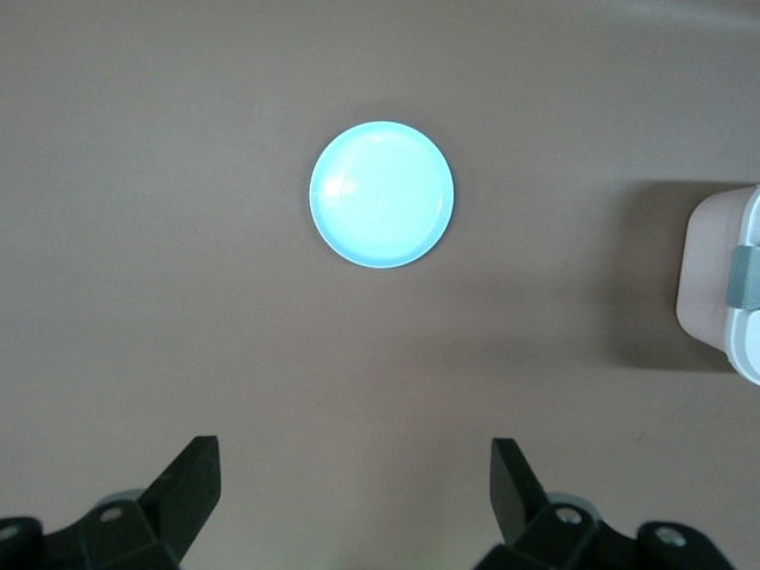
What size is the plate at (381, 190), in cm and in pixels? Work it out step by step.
True size ≈ 18.6 cm
Edge pixels: (381, 121), (381, 267)
Size in pixels = 267 - 121 = 146 px
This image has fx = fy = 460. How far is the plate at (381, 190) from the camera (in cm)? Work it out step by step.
Distance = focal length × true size / size in pixels = 460 × 18.6 / 146 = 58.6 cm
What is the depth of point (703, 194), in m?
0.606
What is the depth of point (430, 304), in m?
0.632
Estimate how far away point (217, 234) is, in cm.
62.1
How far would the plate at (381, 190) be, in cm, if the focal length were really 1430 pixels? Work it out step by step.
Distance = focal length × true size / size in pixels = 1430 × 18.6 / 146 = 182.2 cm
